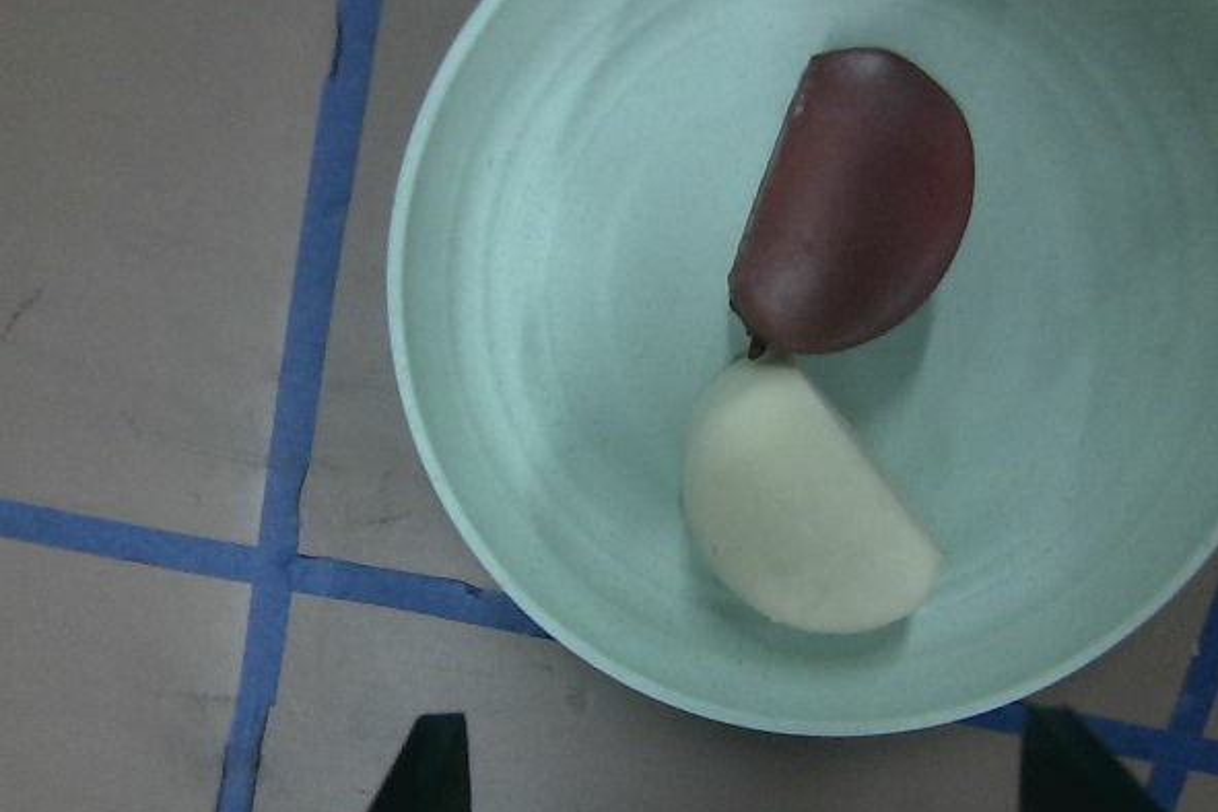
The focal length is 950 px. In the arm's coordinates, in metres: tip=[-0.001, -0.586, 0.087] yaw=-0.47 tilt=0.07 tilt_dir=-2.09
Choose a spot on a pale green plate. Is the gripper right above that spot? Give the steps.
Pale green plate: pixel (1074, 413)
Going straight down, the gripper lands at: (716, 573)
Error right in the picture ≈ 0.087 m
Error up in the picture ≈ 0.039 m
Picture right, in the arm's axes = (cos(yaw), sin(yaw)) = (cos(-0.47), sin(-0.47)) = (0.892, -0.453)
Picture up, in the arm's axes = (-sin(yaw), cos(yaw)) = (0.453, 0.892)
Move = error right · picture right + error up · picture up = 0.087 · (0.892, -0.453) + 0.039 · (0.453, 0.892) = (0.095, -0.005) m
Goal = tip + move = (-0.001, -0.586) + (0.095, -0.005) = (0.094, -0.591) m
Length of the move = √(0.095² + (-0.005)²) = 0.095 m
Lined up (within 0.02 m)? 0.095 ≥ 0.02, so no
